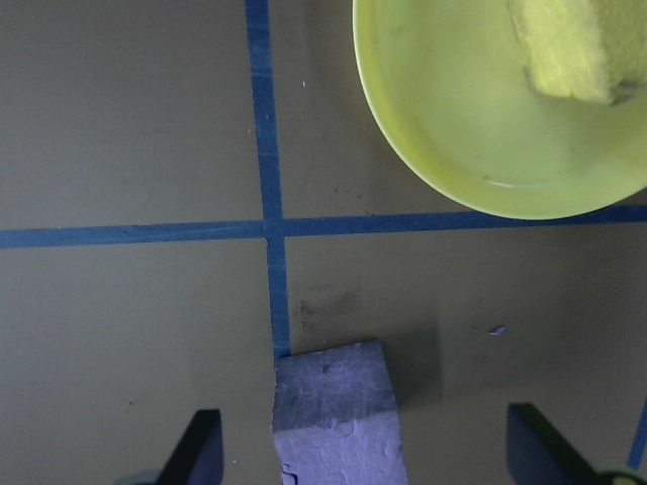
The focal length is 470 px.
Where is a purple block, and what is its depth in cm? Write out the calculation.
Pixel: (340, 414)
Opposite edges: (273, 430), (397, 411)
Span in pixels = √((397 − 273)² + (430 − 411)²) = 125 px
Physical span ≈ 5.9 cm
Distance from the camera = focal length × physical span / span in pixels = 470 × 5.9 / 125 = 22.2 cm
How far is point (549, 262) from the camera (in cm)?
26.0
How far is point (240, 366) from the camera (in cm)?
27.5
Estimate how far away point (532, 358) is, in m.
0.284
